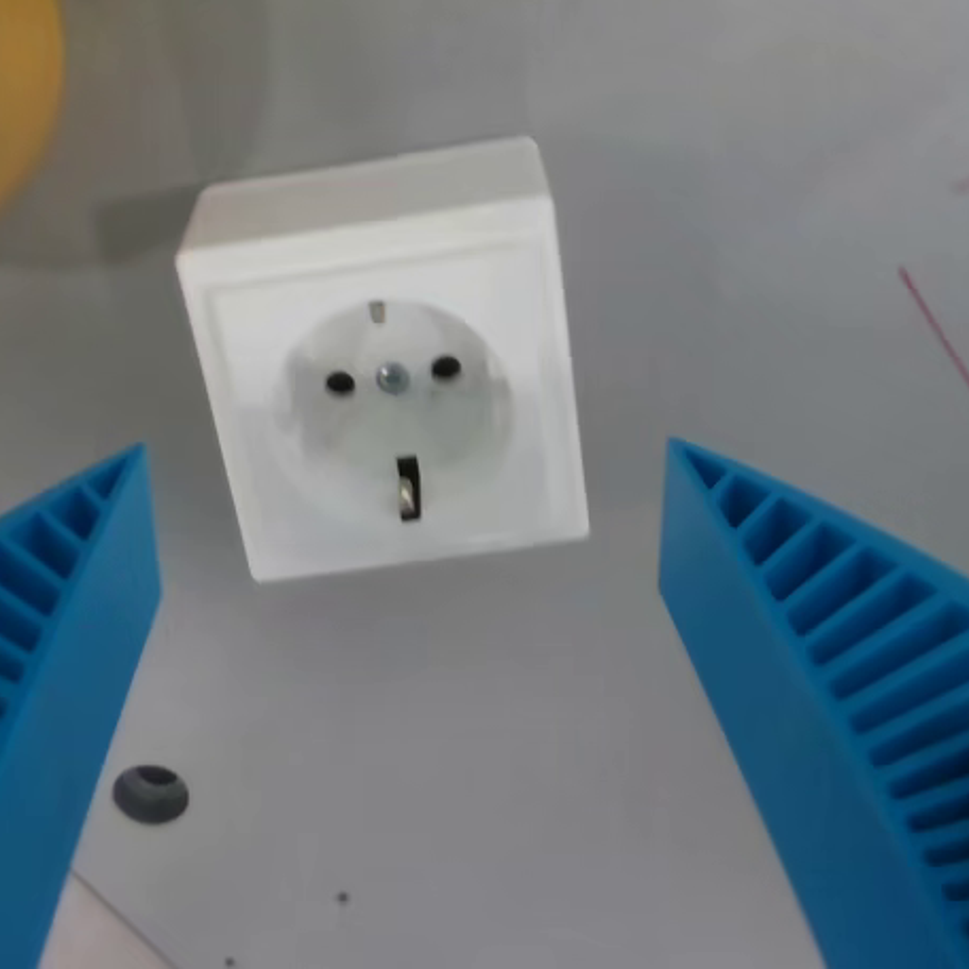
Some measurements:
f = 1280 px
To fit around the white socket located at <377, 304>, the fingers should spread 6.0 cm.
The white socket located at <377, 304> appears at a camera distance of 21.5 cm.
